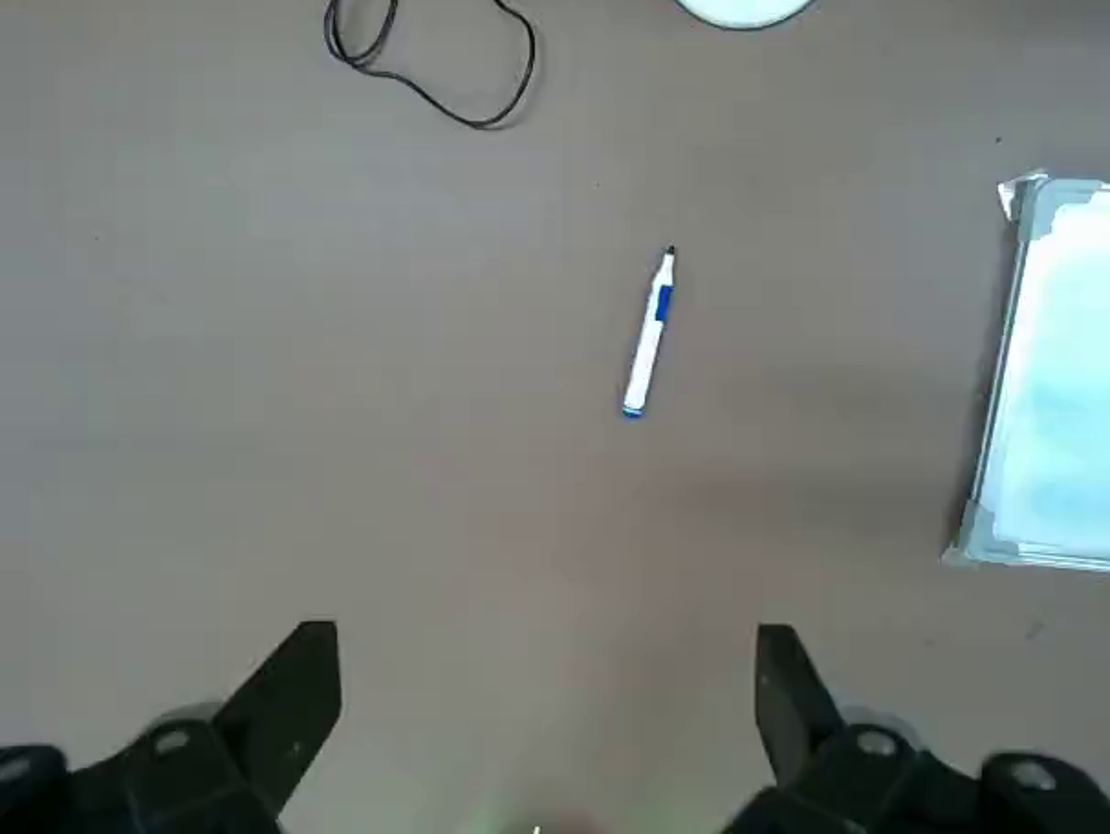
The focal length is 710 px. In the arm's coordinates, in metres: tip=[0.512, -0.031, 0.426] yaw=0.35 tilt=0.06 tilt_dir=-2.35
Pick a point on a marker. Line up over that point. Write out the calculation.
Marker: pixel (665, 279)
Going straight down, the gripper lands at: (618, 386)
Gap right in the picture ≈ 0.037 m
Gap up in the picture ≈ 0.084 m
Picture right, in the arm's axes = (cos(yaw), sin(yaw)) = (cos(0.35), sin(0.35)) = (0.939, 0.343)
Picture up, in the arm's axes = (-sin(yaw), cos(yaw)) = (-0.343, 0.939)
Move = gap right × picture right + gap up × picture up = 0.037 × (0.939, 0.343) + 0.084 × (-0.343, 0.939) = (0.006, 0.092) m
New position = tip + move = (0.512, -0.031) + (0.006, 0.092) = (0.518, 0.061) m
Distance to move = √(0.006² + 0.092²) = 0.092 m
Lined up to begin with (within 0.02 m)? 0.092 ≥ 0.02, so no
